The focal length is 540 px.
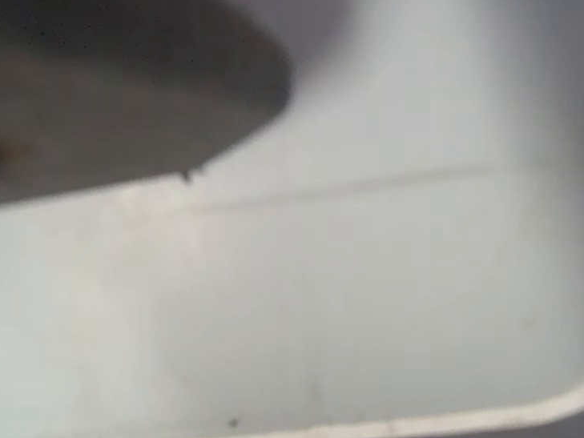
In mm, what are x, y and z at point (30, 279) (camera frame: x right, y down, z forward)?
(-28, 6, 61)

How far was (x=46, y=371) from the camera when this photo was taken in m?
0.063

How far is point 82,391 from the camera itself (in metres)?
0.063

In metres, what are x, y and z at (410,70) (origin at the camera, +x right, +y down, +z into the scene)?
(0.011, -0.013, 0.050)

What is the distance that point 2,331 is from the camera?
6.2 cm

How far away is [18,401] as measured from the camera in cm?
6.4

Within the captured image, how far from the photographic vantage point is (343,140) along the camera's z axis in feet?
0.171

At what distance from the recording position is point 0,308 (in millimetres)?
62

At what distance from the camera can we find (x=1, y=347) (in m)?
0.063

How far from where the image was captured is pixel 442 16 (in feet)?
0.159

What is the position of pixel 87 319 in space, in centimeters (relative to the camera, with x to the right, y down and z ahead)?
(-2.2, 1.1, 6.1)

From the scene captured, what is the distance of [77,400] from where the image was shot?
6.3cm
